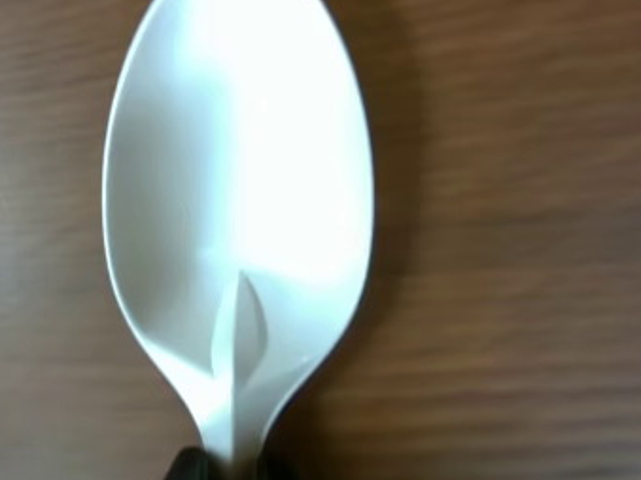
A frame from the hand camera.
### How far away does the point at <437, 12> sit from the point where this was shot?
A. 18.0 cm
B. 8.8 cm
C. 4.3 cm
B. 8.8 cm

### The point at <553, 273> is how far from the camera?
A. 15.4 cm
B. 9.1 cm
B. 9.1 cm

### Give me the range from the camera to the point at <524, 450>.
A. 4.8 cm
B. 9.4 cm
B. 9.4 cm

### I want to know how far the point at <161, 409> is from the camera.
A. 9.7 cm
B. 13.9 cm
A. 9.7 cm

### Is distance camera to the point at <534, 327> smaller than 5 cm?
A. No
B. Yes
A. No

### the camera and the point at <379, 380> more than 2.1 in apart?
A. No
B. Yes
B. Yes

